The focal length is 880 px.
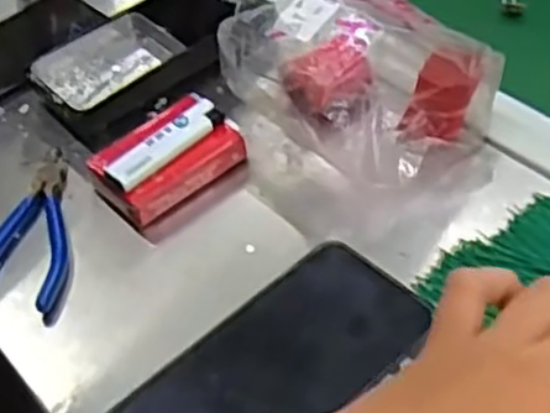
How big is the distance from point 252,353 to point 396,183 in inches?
5.34

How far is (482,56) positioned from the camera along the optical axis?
51.3cm

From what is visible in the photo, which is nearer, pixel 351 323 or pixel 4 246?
pixel 351 323

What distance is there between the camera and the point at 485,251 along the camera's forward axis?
18.68 inches

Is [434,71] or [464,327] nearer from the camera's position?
[464,327]

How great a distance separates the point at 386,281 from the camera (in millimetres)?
459

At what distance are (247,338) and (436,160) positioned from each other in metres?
0.173

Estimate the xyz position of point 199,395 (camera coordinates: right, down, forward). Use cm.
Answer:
(-3.7, 9.1, 42.9)

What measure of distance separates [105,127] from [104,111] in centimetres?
1.2

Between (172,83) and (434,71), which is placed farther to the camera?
(172,83)

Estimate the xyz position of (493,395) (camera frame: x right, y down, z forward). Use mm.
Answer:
(78, 67, 324)

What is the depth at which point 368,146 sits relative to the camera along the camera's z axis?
49.5 centimetres

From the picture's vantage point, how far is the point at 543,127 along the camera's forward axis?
21.42 inches

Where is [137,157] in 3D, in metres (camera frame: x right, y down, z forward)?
(-0.079, -0.028, 0.503)

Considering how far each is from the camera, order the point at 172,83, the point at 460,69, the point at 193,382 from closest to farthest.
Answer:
the point at 193,382, the point at 460,69, the point at 172,83

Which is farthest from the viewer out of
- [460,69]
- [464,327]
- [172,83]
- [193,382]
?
[172,83]

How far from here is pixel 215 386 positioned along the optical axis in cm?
43.3

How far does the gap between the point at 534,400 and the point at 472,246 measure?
16.0 cm

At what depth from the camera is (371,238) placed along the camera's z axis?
1.644 ft

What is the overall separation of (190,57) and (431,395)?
1.086 ft

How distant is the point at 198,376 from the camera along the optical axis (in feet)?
1.429

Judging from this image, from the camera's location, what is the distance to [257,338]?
0.446 metres

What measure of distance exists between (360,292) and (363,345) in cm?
3.1
